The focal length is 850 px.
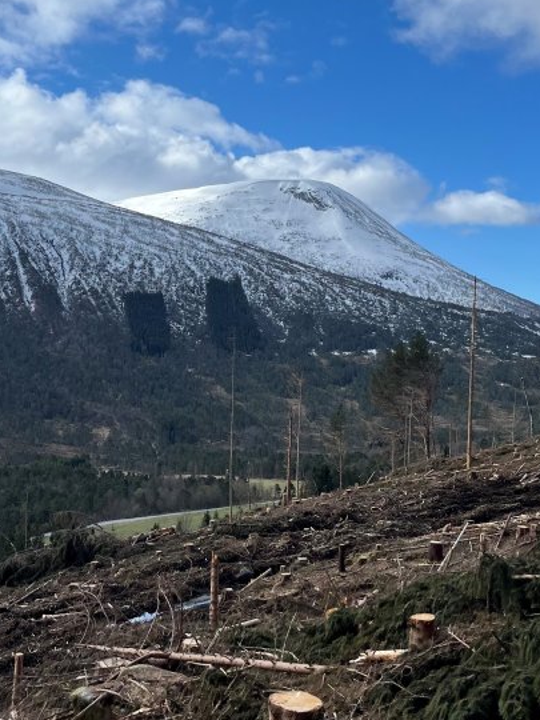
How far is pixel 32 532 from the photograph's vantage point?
55.6 meters

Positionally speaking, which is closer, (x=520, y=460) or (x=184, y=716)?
(x=184, y=716)

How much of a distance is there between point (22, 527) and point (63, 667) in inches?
1751

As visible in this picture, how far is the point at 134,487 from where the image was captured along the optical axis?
7243cm

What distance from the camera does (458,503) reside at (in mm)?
20612

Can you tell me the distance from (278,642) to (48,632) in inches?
280

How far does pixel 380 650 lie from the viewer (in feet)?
24.4

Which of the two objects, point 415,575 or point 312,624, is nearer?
point 312,624

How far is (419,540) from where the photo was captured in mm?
14962

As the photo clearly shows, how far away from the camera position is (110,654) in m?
10.4

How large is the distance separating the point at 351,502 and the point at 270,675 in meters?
17.8

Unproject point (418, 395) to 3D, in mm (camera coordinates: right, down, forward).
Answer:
(7659, 1940, 44882)

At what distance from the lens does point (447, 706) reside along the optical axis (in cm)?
591

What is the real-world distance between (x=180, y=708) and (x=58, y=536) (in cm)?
1799

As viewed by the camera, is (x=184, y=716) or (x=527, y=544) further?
(x=527, y=544)

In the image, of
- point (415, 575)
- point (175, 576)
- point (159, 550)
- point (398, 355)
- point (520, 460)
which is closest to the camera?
point (415, 575)

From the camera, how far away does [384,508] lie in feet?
73.0

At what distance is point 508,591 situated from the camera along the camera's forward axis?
7.65 metres

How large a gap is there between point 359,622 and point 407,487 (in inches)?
723

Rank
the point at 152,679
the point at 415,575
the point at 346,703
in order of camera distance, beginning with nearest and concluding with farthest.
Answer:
1. the point at 346,703
2. the point at 152,679
3. the point at 415,575

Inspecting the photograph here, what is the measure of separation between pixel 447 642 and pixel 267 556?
1127 centimetres

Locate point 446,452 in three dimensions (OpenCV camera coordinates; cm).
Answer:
(946, 512, 4661)

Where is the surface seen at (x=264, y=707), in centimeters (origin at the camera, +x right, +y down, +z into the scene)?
(-5, 283, 680)
